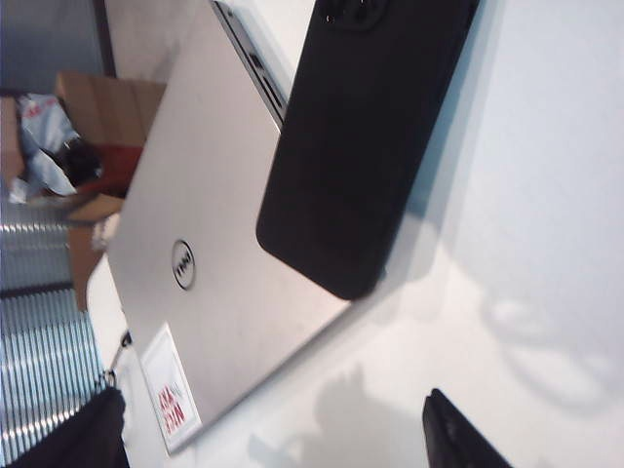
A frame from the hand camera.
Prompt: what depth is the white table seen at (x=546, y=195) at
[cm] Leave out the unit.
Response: 16.6

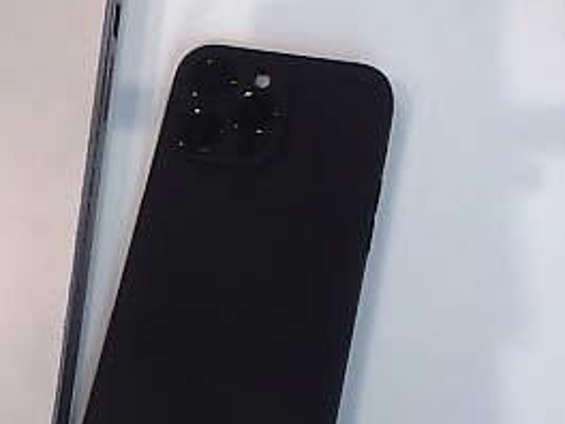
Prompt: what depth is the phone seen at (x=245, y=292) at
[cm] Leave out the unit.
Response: 31.8

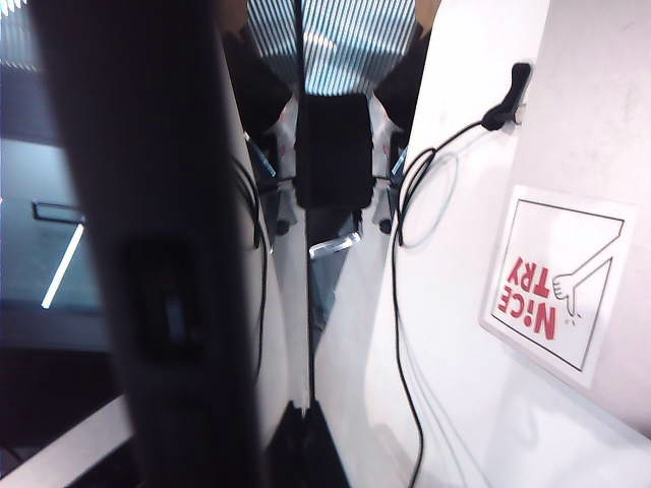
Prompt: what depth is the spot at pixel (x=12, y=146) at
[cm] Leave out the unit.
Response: 269.0

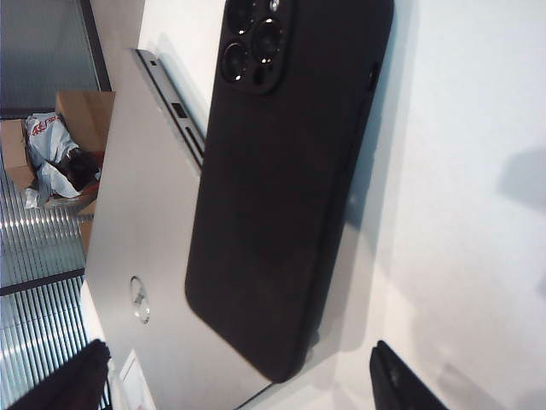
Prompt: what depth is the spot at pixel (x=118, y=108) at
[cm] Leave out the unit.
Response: 29.3

